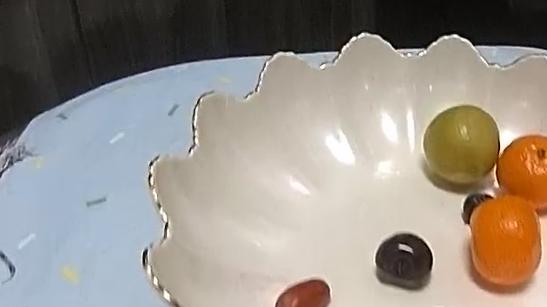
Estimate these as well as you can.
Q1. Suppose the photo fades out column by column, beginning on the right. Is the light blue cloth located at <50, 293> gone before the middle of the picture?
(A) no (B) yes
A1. (A) no

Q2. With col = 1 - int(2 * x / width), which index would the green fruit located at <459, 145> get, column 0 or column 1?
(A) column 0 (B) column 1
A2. (A) column 0

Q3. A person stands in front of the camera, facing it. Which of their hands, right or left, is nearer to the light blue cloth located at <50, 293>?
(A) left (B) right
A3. (B) right

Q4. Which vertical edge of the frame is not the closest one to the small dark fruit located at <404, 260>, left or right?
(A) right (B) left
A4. (B) left

